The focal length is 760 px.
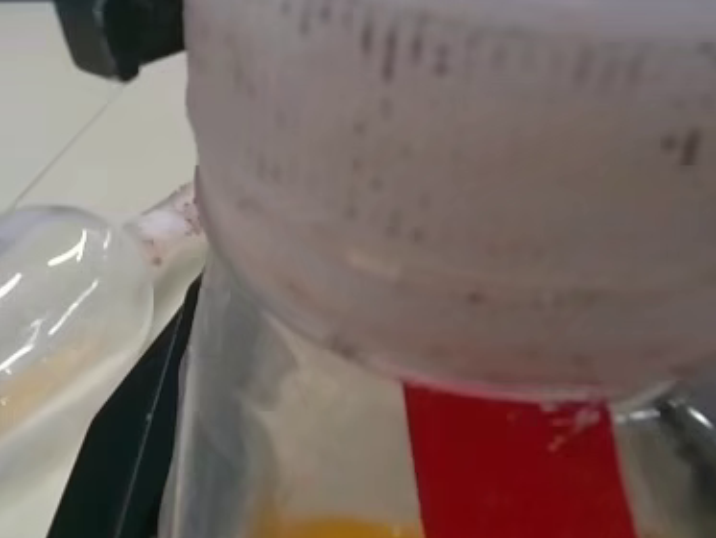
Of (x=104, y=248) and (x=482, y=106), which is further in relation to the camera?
(x=104, y=248)

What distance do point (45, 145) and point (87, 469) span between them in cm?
41.2

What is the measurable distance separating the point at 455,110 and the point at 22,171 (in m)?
0.41

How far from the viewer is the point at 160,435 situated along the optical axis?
0.220 feet

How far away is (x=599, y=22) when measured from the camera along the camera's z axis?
0.06m

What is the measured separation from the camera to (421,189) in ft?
0.20

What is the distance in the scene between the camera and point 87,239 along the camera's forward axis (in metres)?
0.24

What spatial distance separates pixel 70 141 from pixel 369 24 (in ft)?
1.35

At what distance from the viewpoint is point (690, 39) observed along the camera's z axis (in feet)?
0.20

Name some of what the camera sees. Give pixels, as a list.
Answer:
- bottle (298,506)

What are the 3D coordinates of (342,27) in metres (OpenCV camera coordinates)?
(-0.001, -0.020, 0.062)

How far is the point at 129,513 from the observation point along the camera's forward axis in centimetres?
6.3

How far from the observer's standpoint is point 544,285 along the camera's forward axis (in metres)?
0.06

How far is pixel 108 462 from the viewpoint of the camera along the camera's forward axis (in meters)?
0.07

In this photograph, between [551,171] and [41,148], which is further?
[41,148]

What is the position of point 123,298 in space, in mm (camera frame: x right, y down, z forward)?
(-75, 10, 247)

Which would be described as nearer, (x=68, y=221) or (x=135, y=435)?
(x=135, y=435)
